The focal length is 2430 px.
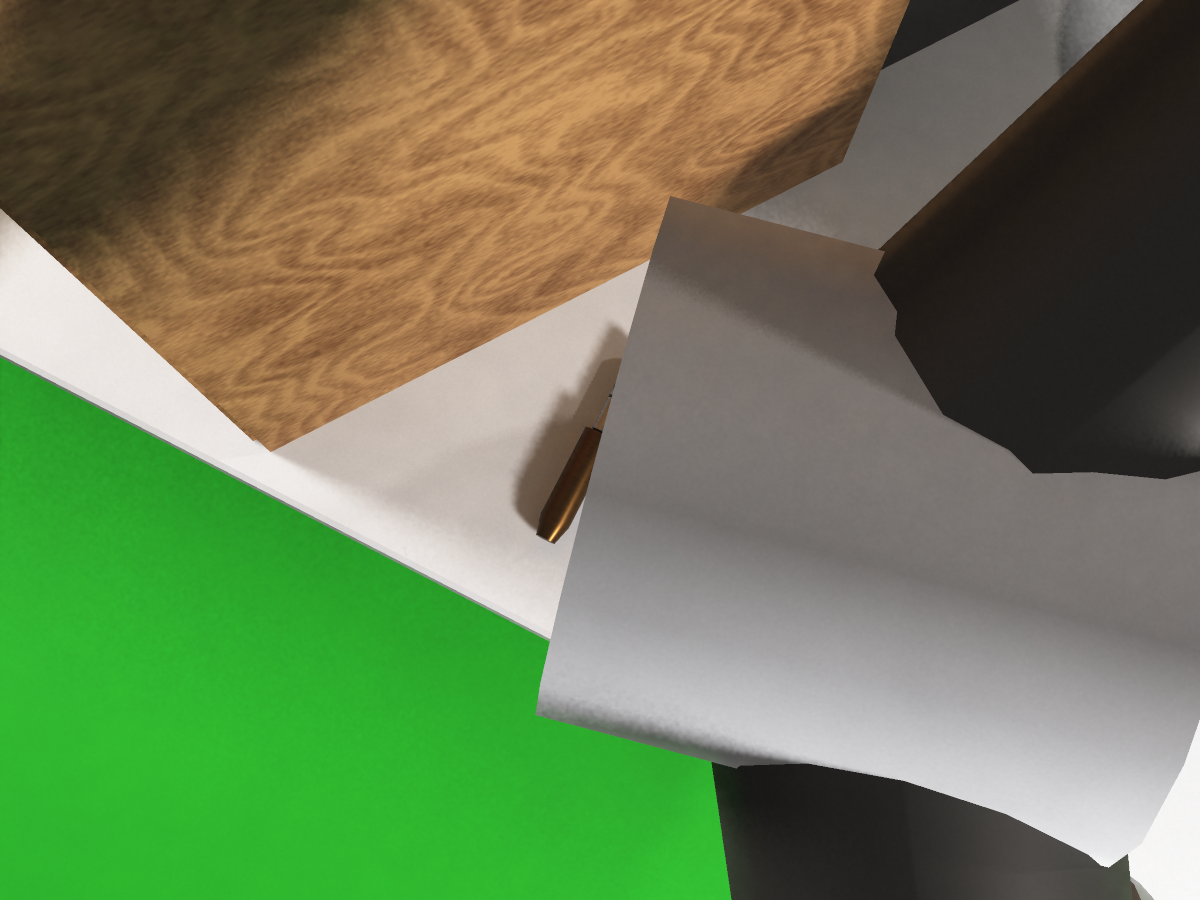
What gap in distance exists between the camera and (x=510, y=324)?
815mm

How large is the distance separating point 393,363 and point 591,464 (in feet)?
0.254

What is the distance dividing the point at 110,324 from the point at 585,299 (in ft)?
0.529

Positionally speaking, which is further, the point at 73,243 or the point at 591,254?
the point at 591,254

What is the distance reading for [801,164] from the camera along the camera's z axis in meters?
0.800

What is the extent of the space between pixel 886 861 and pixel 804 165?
1.504 ft

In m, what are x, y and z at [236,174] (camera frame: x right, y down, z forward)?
(-0.075, -0.057, 0.504)

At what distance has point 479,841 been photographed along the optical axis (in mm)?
1429

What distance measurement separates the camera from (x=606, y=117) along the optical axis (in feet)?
2.008

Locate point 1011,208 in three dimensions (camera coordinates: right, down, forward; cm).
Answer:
(6.0, -3.5, 35.5)

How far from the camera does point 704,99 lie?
64.6 centimetres

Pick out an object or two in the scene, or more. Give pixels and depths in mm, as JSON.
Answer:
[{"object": "plug", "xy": [572, 482], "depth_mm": 808}]

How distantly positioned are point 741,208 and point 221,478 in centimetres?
69.7

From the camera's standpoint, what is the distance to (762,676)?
14.17 inches

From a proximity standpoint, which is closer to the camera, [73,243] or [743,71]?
[73,243]

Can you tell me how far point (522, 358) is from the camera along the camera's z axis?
0.824 m

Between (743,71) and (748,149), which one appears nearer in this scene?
(743,71)

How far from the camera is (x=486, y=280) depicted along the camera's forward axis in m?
0.728
